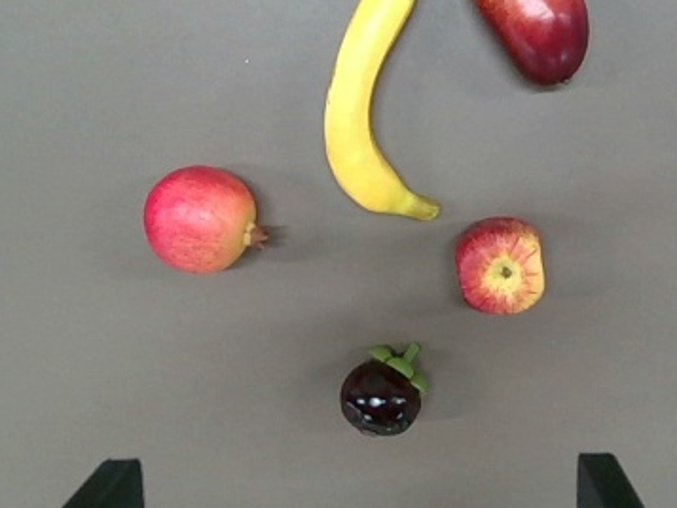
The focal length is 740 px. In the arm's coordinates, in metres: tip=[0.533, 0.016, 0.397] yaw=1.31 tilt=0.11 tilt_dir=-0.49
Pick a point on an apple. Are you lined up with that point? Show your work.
Apple: pixel (501, 264)
Going straight down, the gripper lands at: (411, 174)
Offset right in the picture: about 0.063 m
Offset up in the picture: about -0.054 m
Picture right, in the arm's axes = (cos(yaw), sin(yaw)) = (cos(1.31), sin(1.31)) = (0.258, 0.966)
Picture up, in the arm's axes = (-sin(yaw), cos(yaw)) = (-0.966, 0.258)
Move = offset right * picture right + offset up * picture up = 0.063 * (0.258, 0.966) + (-0.054) * (-0.966, 0.258) = (0.068, 0.047) m
New position = tip + move = (0.533, 0.016) + (0.068, 0.047) = (0.601, 0.063) m
Distance to move = sqrt(0.068^2 + 0.047^2) = 0.083 m
Lined up (within 0.02 m)? 0.083 >= 0.02, so no
